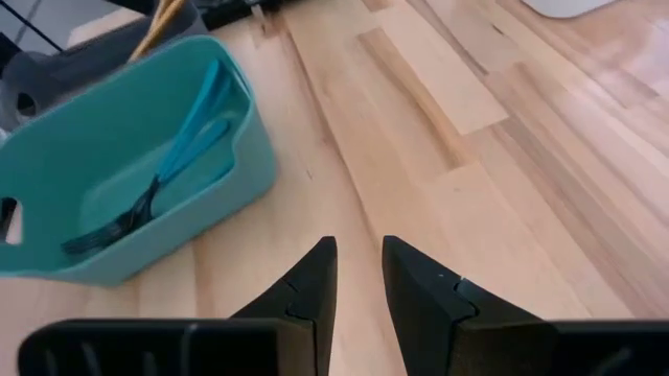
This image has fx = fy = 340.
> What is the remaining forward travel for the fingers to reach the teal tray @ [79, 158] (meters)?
Around 0.198 meters forward.
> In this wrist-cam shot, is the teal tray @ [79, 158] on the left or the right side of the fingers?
Left!
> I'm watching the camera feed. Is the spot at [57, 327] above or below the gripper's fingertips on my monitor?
The spot at [57, 327] appears below the gripper's fingertips in the photo.
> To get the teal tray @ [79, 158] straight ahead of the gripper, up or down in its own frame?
You'd move down.
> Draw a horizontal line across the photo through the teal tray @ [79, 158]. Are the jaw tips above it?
No.
